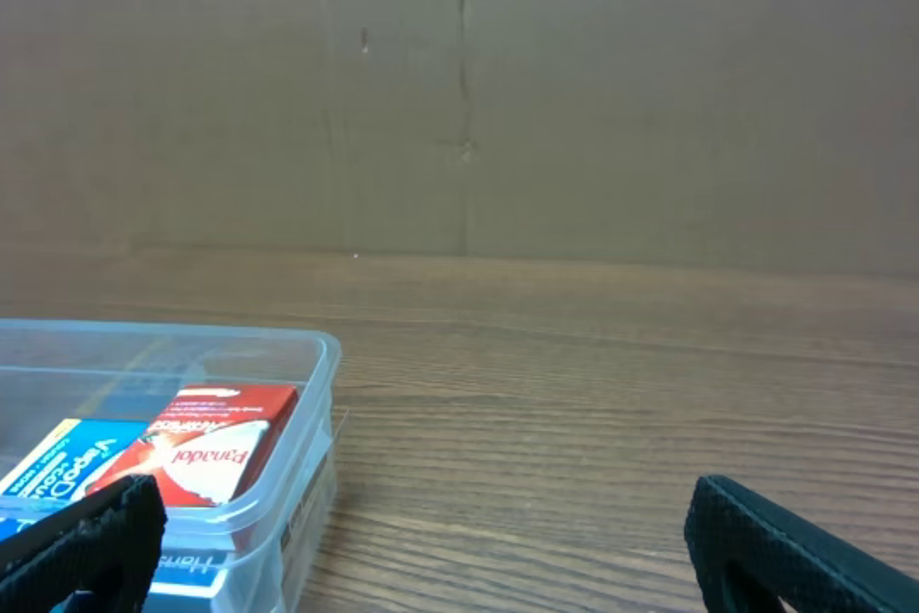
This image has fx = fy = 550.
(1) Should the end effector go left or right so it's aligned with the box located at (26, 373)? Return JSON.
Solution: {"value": "left"}
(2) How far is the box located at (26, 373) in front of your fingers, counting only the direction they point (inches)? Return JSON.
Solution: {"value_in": 8.8}
